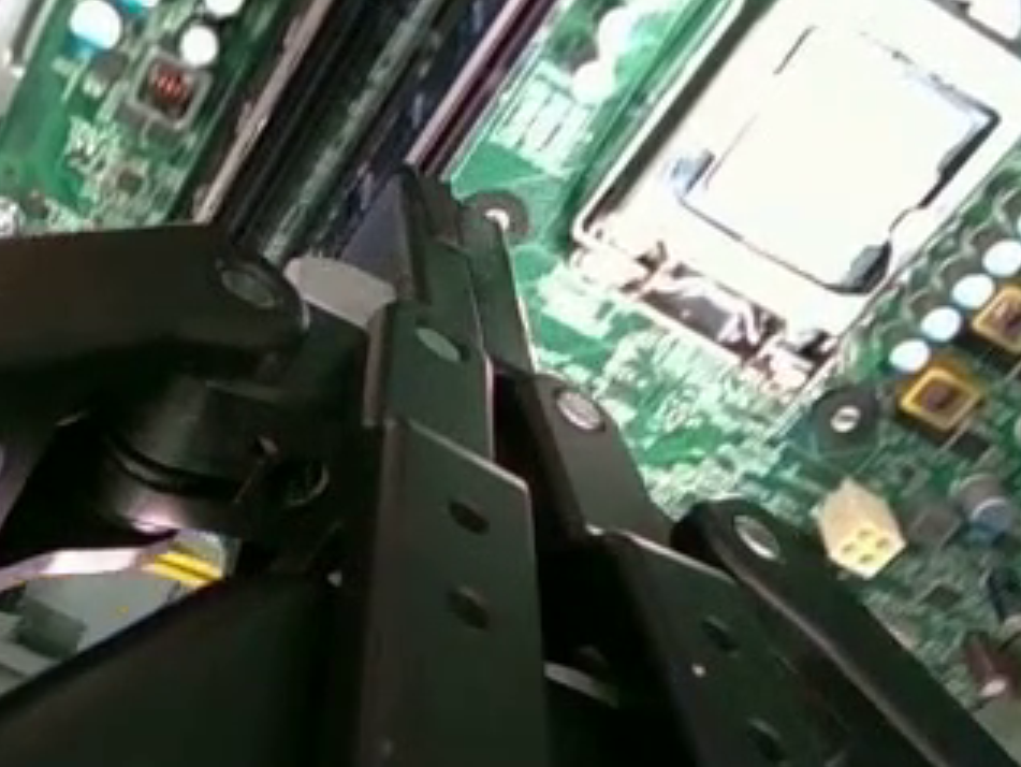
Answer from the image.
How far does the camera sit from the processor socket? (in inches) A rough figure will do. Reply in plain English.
In this image, the depth of the processor socket is roughly 8 inches.

